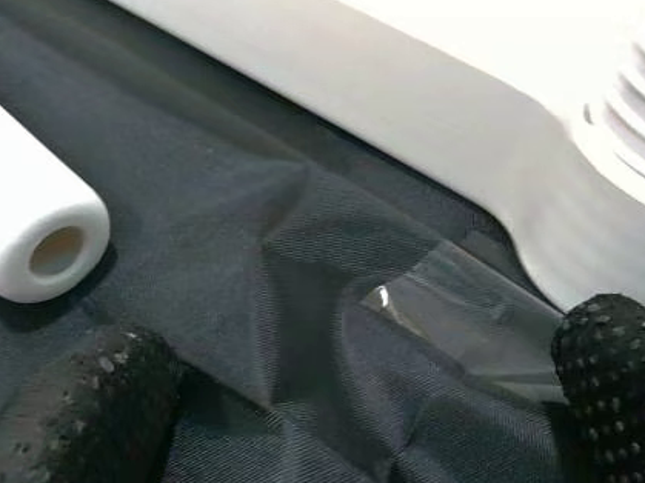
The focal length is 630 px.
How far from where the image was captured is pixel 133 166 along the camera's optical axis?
14.0 centimetres

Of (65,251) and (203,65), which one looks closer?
(65,251)

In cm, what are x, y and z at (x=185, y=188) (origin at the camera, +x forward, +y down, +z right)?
(13.5, -1.1, -2.9)

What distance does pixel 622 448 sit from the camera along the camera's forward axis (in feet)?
0.258

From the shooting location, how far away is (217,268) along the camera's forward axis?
0.388ft

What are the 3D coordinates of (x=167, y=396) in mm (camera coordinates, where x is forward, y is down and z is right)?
(85, 21, -22)

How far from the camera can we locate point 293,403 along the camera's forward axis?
10.2cm

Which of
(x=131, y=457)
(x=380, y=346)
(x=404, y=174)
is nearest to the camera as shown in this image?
(x=131, y=457)

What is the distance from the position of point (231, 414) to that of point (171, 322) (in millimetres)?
21

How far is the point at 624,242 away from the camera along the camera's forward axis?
103mm

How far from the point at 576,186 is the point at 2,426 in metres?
0.094

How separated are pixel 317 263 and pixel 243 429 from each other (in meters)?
0.036

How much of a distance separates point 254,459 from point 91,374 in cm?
3.4

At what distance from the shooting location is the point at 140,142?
146 mm

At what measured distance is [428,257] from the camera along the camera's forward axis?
12.6cm

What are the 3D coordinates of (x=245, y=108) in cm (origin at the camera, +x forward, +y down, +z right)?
(16.2, -3.4, -2.0)

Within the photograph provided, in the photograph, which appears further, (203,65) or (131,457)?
(203,65)

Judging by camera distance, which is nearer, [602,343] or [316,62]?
[602,343]

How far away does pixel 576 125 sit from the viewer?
0.111 m

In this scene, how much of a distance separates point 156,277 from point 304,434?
4.2 cm

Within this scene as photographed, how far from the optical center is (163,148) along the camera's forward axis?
0.144 meters

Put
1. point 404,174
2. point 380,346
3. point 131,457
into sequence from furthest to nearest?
1. point 404,174
2. point 380,346
3. point 131,457

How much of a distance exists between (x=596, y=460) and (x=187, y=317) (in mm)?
69
